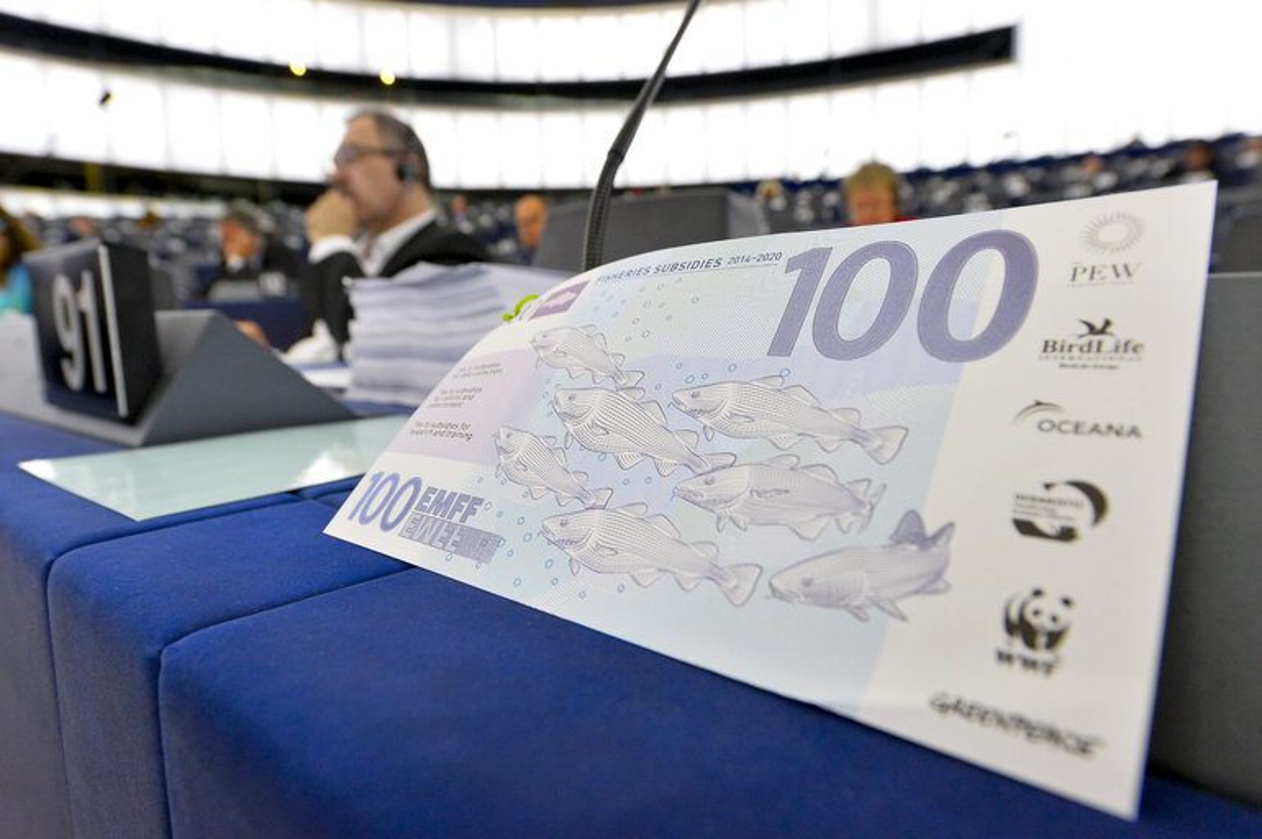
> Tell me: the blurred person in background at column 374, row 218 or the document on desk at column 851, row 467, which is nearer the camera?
Comparing the blurred person in background at column 374, row 218 and the document on desk at column 851, row 467, the smaller distance from the camera belongs to the document on desk.
